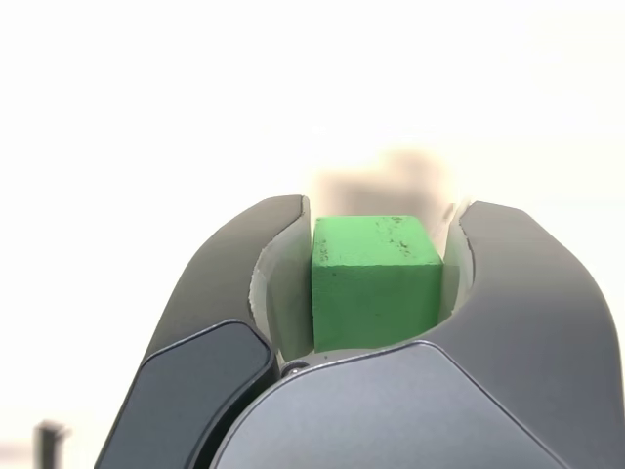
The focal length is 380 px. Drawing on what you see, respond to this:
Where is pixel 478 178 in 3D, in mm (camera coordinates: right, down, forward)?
(99, -33, 224)

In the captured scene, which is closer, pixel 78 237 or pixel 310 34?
pixel 310 34

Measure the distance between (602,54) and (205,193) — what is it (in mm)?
230

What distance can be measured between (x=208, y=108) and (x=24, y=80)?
0.109 m

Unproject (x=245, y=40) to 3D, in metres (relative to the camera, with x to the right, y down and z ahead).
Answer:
(-0.034, -0.104, 0.203)

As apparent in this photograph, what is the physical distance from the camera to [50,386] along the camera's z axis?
1.052 ft

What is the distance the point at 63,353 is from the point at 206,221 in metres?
0.177

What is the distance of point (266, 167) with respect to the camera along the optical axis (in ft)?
0.756

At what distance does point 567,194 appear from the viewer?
0.223 m

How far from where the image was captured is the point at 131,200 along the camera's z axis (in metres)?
0.246

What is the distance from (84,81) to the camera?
0.218 metres

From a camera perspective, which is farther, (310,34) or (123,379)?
(123,379)

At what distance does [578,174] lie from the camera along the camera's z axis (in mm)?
218

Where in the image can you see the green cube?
(374,282)

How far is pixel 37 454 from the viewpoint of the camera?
1.176ft

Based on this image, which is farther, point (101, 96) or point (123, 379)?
point (123, 379)

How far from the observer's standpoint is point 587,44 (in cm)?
19.2

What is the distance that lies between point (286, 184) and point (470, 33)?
12.7cm
